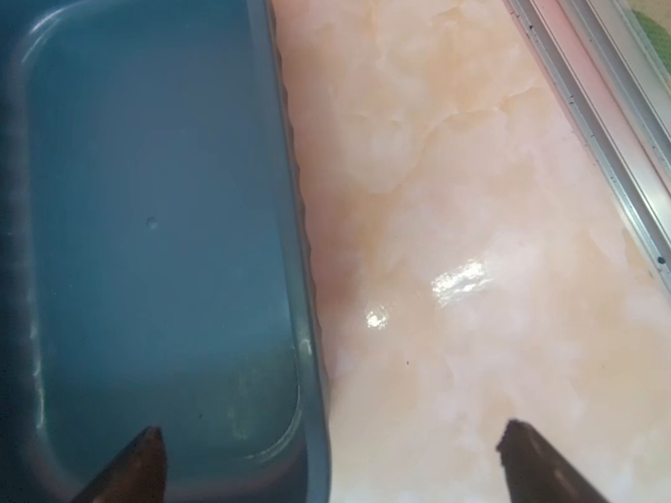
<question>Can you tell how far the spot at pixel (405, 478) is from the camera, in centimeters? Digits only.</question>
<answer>17.5</answer>
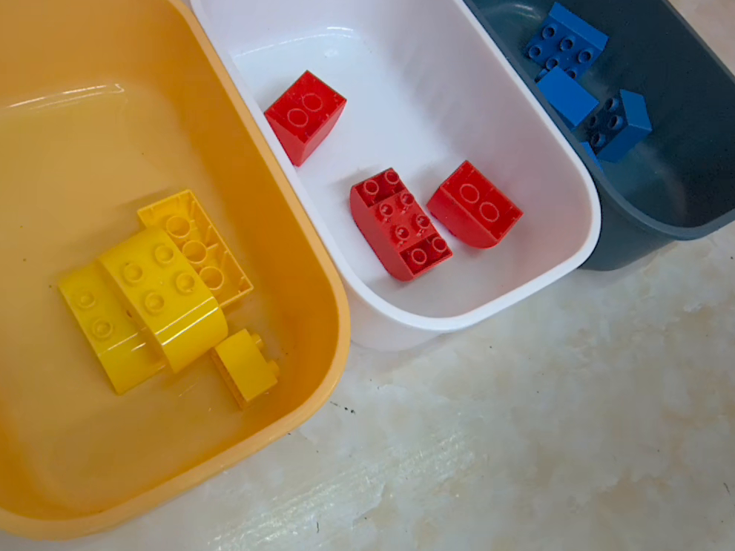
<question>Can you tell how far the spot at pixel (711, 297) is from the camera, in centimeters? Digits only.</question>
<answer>39.4</answer>
